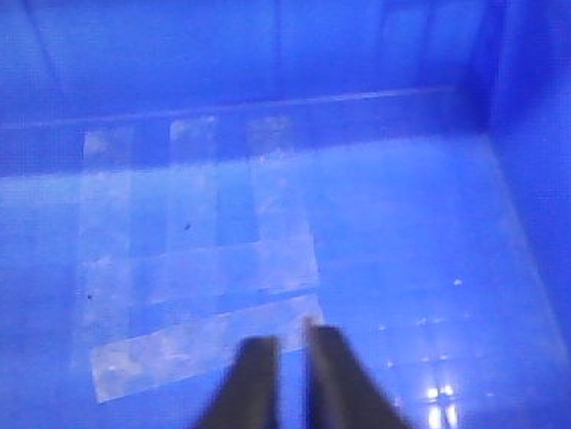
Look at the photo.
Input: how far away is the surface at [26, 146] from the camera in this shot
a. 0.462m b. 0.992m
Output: a
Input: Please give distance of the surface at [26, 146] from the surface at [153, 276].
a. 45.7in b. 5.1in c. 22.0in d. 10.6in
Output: b
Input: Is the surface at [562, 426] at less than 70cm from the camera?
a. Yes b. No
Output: a
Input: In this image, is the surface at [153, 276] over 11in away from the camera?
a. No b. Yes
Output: b
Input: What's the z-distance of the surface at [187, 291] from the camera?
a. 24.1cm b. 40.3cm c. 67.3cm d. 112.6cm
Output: b
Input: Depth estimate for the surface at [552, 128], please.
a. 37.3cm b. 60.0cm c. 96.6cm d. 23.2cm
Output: a
